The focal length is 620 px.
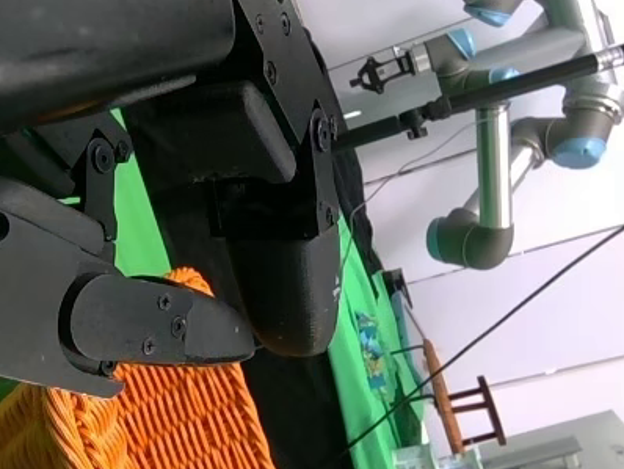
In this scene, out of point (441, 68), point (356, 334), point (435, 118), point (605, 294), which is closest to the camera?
point (435, 118)

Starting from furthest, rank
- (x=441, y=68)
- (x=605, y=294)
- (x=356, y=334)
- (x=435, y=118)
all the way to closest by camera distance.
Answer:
(x=605, y=294)
(x=441, y=68)
(x=356, y=334)
(x=435, y=118)

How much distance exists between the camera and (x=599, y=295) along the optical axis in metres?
1.849

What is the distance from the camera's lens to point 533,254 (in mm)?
1892

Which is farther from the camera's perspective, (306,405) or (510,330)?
(510,330)

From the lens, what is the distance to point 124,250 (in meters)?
0.470

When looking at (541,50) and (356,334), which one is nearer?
(356,334)

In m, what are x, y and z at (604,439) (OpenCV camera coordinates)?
(0.633, 0.448, 1.400)

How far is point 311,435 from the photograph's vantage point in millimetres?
845

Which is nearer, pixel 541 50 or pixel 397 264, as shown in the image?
pixel 541 50

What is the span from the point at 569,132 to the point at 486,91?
84.7cm

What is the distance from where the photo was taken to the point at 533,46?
4.958 ft

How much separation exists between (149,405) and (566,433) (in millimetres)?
1316

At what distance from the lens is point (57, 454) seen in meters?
0.202

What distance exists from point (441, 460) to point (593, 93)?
99.6 centimetres

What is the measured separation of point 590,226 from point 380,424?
123.7cm

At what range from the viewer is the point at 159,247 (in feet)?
1.759

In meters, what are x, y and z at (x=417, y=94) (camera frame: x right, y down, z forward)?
(0.246, -0.330, 1.477)

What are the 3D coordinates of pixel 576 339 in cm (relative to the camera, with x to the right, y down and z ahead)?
(76.8, 30.8, 187.7)

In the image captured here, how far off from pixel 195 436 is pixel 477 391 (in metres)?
0.886

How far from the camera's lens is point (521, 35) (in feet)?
5.127

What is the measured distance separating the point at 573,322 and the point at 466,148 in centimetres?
59.8

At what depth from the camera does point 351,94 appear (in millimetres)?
1449
